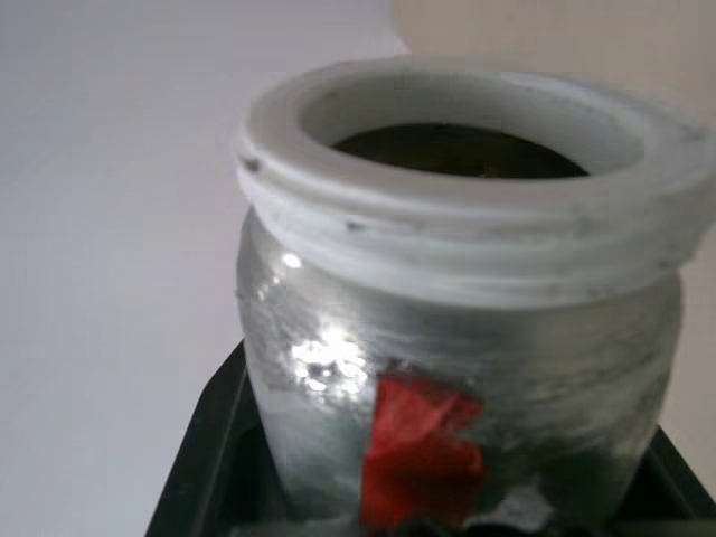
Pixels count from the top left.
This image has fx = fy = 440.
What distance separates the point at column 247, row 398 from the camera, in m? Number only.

0.066

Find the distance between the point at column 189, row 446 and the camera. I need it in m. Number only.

0.060

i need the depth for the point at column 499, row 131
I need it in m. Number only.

0.067

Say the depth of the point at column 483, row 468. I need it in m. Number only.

0.061

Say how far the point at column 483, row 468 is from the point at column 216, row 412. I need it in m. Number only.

0.039

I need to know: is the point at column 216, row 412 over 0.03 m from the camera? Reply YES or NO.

YES

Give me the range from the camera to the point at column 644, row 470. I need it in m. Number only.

0.066

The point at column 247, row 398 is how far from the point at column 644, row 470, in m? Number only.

0.061

